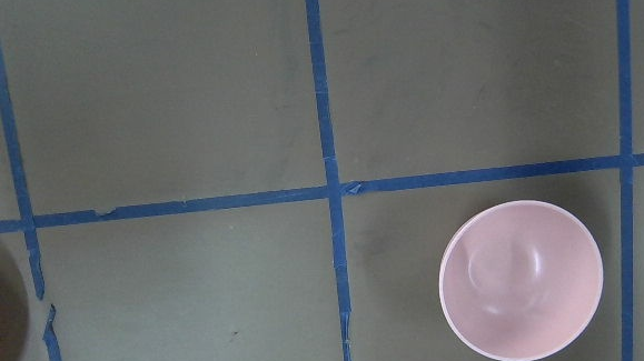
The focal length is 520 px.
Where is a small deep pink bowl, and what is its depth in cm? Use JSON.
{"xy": [523, 267], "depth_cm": 42.4}
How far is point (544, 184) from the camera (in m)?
0.414
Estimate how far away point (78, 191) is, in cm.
40.2
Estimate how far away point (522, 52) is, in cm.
39.5
